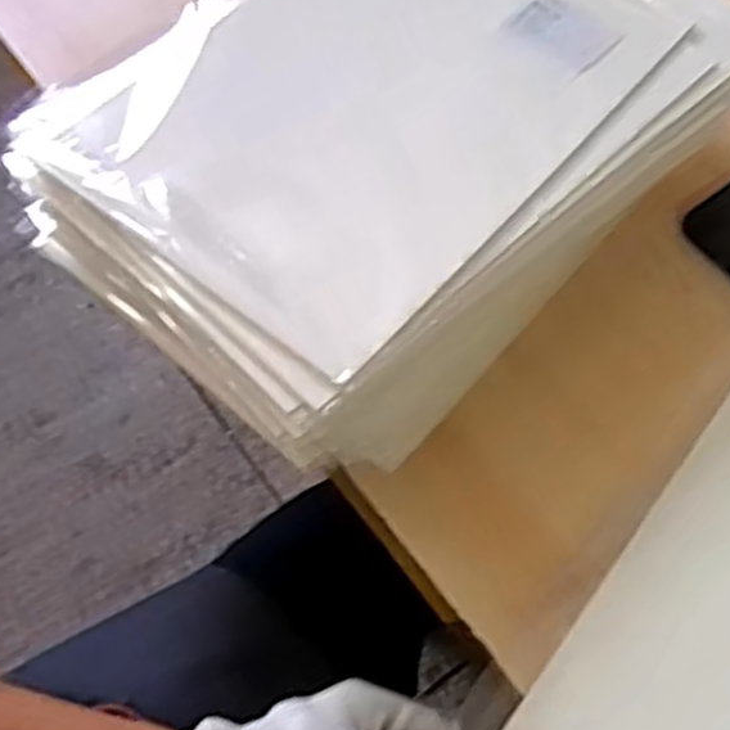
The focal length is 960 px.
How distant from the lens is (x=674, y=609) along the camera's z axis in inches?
18.62

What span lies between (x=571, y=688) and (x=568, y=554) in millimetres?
68

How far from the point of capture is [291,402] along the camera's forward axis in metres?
0.42

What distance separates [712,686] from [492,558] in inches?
4.91

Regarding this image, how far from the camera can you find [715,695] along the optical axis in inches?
17.97

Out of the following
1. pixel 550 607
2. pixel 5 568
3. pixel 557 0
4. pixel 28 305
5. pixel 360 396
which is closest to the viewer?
pixel 360 396

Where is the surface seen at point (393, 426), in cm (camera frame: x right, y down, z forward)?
(1.5, 3.0, 47.5)

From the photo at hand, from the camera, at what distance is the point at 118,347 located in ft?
4.74

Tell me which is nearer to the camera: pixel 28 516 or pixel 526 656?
pixel 526 656

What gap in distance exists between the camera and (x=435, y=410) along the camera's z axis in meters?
0.50

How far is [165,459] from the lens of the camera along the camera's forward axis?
1377 mm

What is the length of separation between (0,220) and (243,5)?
3.848 feet

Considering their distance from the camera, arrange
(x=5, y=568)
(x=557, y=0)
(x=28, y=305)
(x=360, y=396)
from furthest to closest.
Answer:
(x=28, y=305)
(x=5, y=568)
(x=557, y=0)
(x=360, y=396)

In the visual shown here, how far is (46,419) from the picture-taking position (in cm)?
141.3

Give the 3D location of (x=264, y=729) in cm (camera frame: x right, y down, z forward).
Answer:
(-4.3, 15.9, 42.3)

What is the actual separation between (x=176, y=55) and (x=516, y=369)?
0.839 ft

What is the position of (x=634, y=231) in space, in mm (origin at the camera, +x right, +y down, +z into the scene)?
(161, -80, 561)

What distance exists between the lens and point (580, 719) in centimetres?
44.8

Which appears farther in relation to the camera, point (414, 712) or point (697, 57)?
point (697, 57)

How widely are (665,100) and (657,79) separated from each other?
13mm

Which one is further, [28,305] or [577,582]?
[28,305]

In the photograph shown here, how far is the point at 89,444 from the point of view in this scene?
139.3cm

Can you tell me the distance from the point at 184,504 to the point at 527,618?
3.101 ft
